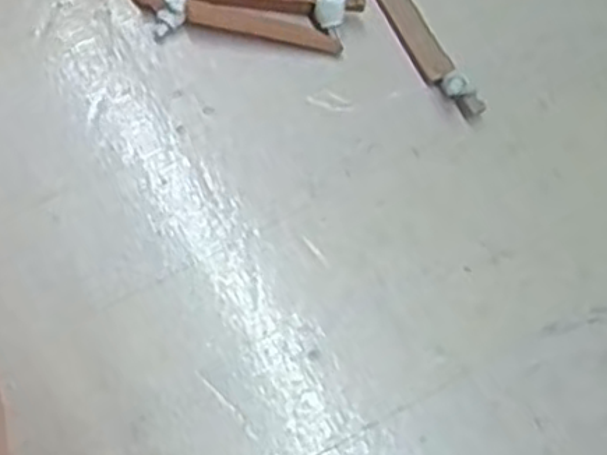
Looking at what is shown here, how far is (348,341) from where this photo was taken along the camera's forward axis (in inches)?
9.58

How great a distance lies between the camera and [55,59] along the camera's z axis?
0.835 ft

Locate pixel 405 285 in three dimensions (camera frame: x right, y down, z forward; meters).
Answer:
(0.028, 0.016, 0.250)

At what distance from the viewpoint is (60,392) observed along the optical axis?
0.759ft

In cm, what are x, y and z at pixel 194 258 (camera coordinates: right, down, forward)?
(-3.0, 0.9, 24.4)

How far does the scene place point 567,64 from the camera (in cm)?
27.3

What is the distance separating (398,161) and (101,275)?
9.0 cm

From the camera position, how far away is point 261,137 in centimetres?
25.6

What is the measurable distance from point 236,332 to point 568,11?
5.55 inches

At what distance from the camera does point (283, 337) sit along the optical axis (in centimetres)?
24.2

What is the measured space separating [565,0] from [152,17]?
0.13m

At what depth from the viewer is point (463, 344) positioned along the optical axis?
246mm

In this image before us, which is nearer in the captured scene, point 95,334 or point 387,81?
point 95,334

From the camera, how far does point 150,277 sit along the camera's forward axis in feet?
0.79

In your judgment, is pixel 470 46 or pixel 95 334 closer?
pixel 95 334

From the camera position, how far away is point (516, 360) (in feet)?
0.81

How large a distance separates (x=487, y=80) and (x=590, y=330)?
0.252 feet

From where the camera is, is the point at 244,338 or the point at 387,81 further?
the point at 387,81

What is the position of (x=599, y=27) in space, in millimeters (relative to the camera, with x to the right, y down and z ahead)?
(89, -60, 278)

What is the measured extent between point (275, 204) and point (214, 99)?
0.04 m

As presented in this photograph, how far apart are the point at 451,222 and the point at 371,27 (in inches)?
2.48
